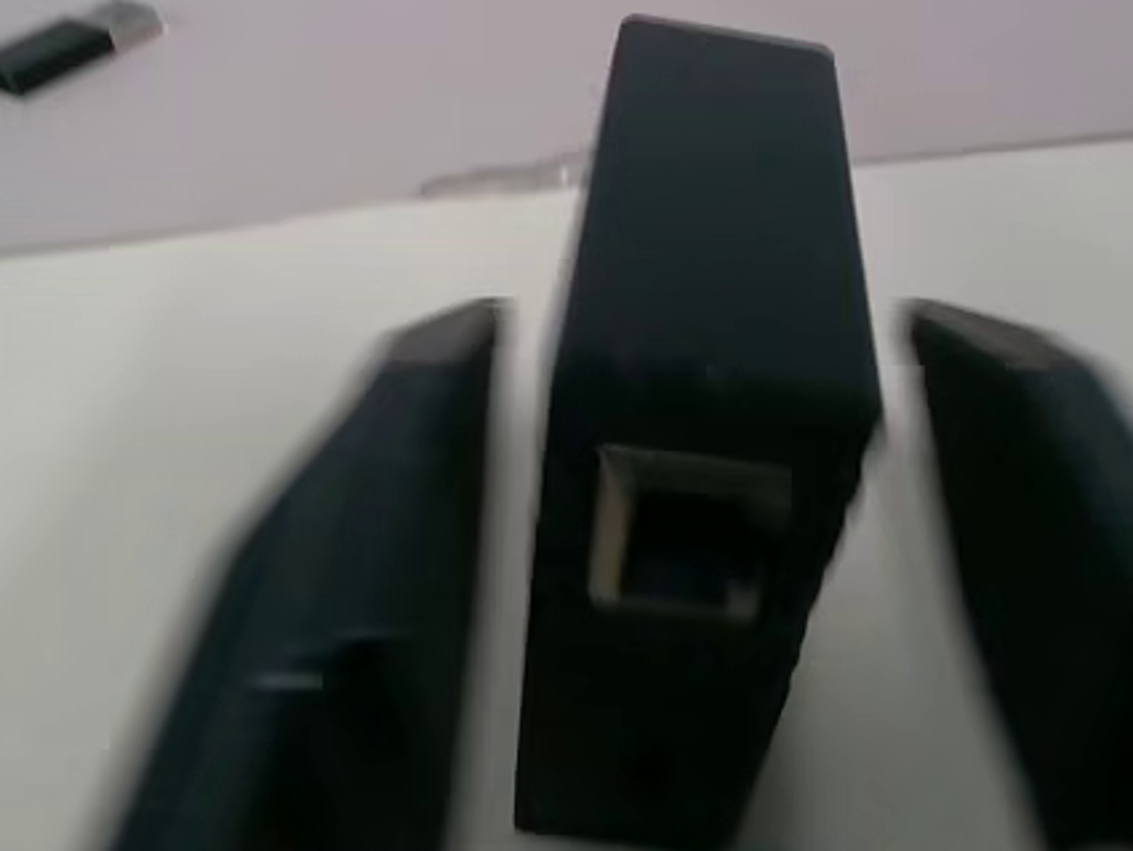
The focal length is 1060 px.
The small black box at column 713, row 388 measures 2.1 centimeters across.
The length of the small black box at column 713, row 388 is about 7.4 centimeters.
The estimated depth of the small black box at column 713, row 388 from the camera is 6.5 centimeters.
